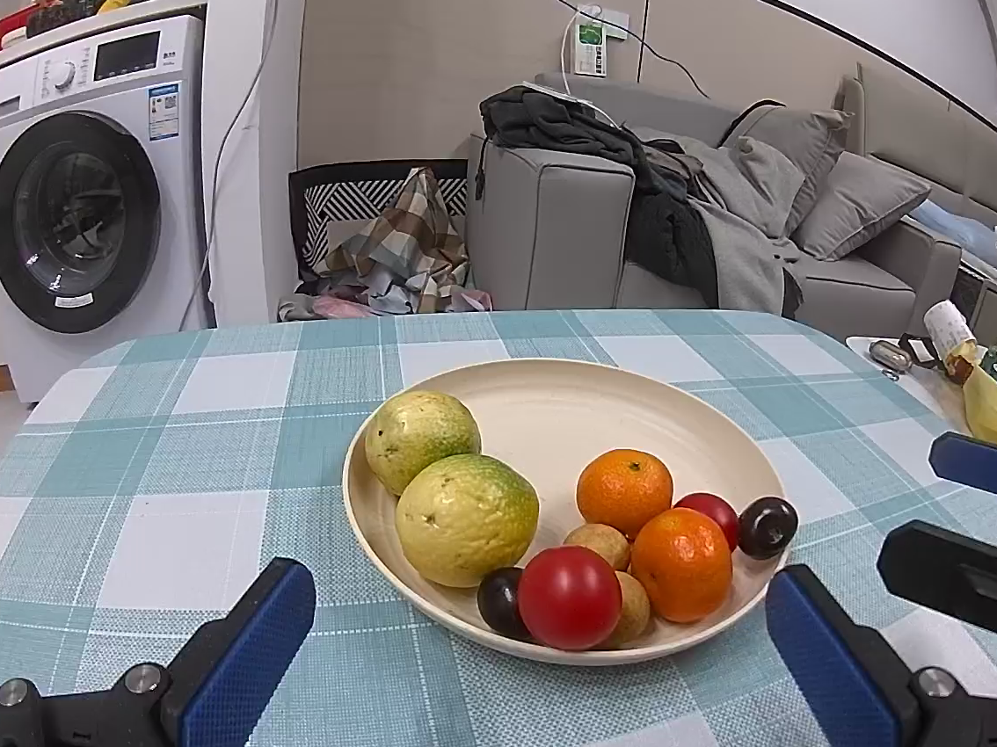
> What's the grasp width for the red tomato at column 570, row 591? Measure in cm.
~3 cm
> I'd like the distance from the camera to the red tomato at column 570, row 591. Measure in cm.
~15 cm
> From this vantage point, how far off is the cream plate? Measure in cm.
~30 cm
